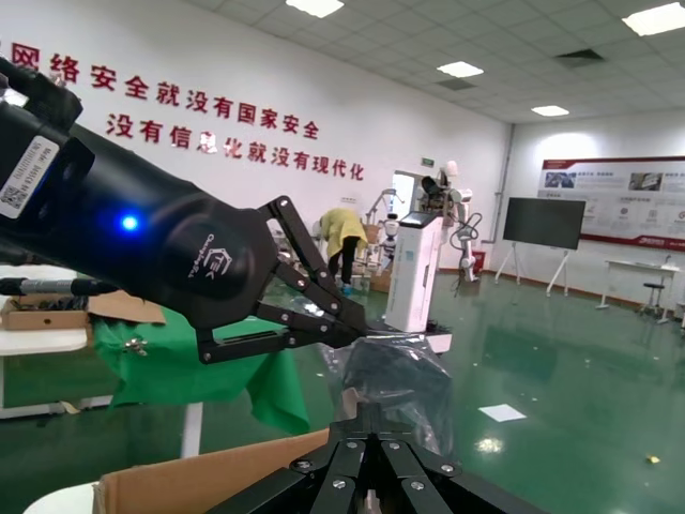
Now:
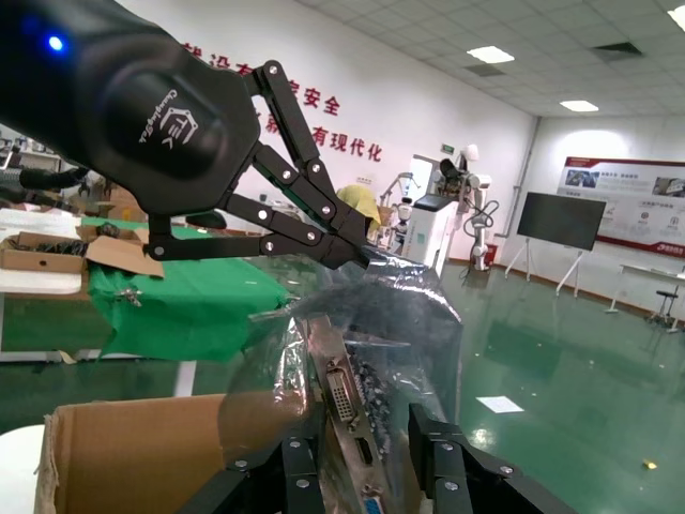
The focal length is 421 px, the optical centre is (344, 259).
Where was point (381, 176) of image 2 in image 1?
[365, 194]
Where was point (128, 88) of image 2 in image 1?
[180, 240]
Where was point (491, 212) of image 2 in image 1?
[475, 224]
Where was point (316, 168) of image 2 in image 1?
[323, 275]
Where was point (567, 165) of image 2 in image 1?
[545, 168]
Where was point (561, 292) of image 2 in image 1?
[552, 293]
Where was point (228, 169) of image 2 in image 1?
[256, 286]
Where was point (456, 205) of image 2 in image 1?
[441, 220]
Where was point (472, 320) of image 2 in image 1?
[467, 329]
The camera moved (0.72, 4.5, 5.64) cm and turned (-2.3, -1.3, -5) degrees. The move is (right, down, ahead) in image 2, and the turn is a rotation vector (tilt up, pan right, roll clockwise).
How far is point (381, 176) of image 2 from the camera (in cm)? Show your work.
In image 1: (365, 194)
Lens distortion: small
With the camera's turn undone = (365, 194) rotated by (2.3, 1.3, 5) degrees = (381, 179)
Shift in y = 179 − 176 = 3 px, too small to triangulate
Depth by eye ≈ 738.2 cm
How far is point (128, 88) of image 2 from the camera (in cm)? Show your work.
In image 1: (180, 240)
Lens distortion: small
With the camera's turn undone = (180, 240) rotated by (2.3, 1.3, 5) degrees = (193, 210)
Shift in y = 210 − 88 = 122 px
Pixels from centre = 210 − 259 = -49 px
Depth = (focal length × move down − pixels from centre × move ahead) ÷ shift = (421 × 4.5 − (-49) × 5.64) ÷ 122 = (1894.5 − (-276.36)) ÷ 122 = 2170.86 ÷ 122 = 17.8 cm
